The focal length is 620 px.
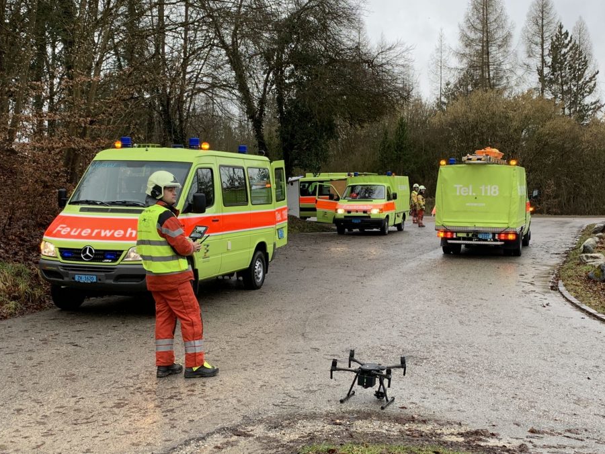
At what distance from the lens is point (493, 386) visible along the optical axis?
5696 mm

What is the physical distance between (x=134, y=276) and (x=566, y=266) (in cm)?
1014

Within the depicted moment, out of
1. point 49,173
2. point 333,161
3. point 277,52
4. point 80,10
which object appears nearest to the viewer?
point 49,173

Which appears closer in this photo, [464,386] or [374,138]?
[464,386]

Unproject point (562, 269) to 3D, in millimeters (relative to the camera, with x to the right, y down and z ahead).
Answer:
(5858, 956, 13738)

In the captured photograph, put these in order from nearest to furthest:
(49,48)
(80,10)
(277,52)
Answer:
1. (80,10)
2. (49,48)
3. (277,52)

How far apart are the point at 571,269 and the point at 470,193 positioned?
3.65 meters

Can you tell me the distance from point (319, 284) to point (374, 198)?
12243 millimetres

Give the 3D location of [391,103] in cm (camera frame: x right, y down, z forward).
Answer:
(376, -518, 2594)

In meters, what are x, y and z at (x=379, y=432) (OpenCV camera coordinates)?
(0.57, 1.53, 4.57)

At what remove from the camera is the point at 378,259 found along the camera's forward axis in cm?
1593

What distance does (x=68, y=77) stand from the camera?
14.8 meters

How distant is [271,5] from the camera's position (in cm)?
1828

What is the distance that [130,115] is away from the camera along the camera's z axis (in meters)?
17.4

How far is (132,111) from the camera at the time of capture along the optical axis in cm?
1695

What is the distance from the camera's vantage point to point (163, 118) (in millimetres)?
21285

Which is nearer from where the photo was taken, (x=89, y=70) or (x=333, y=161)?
(x=89, y=70)

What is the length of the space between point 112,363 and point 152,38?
1240 centimetres

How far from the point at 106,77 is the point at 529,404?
1280 centimetres

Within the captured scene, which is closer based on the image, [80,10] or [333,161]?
[80,10]

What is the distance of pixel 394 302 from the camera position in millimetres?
10076

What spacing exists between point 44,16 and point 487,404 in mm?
16855

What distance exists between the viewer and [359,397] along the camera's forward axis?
5.39 metres
